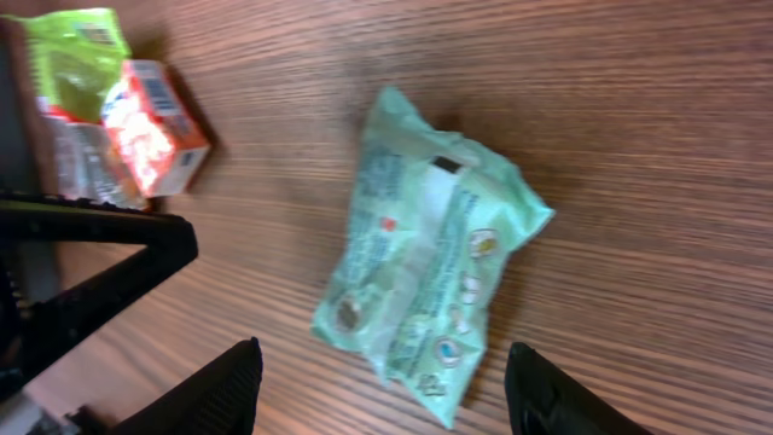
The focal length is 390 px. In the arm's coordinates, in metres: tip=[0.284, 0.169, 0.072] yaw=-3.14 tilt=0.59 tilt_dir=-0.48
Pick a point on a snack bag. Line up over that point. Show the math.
Snack bag: at (447, 212)
Going straight down, the gripper lands at: (461, 292)
Error right in the image ~ -0.005 m
Error up in the image ~ 0.029 m
Image right, in the arm's axes = (cos(yaw), sin(yaw)) = (cos(-3.14), sin(-3.14)) = (-1.000, -0.002)
Image up, in the arm's axes = (-sin(yaw), cos(yaw)) = (0.002, -1.000)
Move = error right * image right + error up * image up = -0.005 * (-1.000, -0.002) + 0.029 * (0.002, -1.000) = (0.005, -0.029) m
Goal = tip + move = (0.284, 0.169) + (0.005, -0.029) = (0.289, 0.140) m
Distance to move = sqrt(0.005**2 + (-0.029)**2) = 0.029 m
Already lined up (within 0.02 m)? 0.029 >= 0.02, so no
